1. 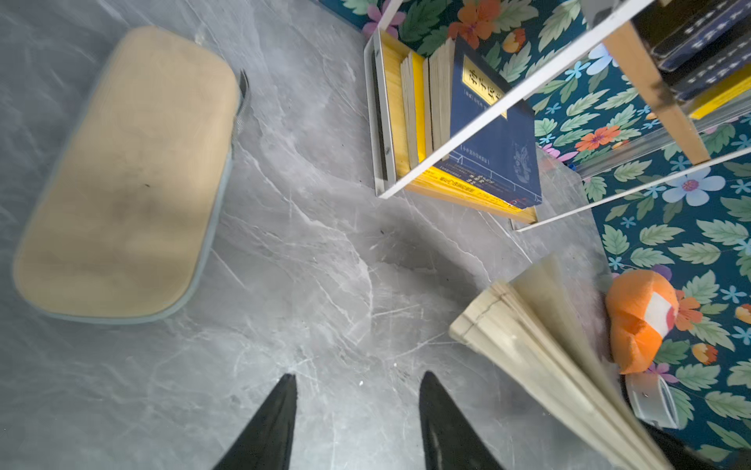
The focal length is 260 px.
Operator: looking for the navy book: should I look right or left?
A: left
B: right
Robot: B
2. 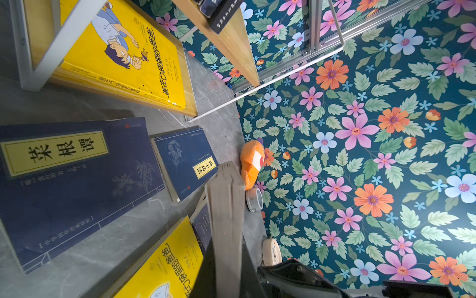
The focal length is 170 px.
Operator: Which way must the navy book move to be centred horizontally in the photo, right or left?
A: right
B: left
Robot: A
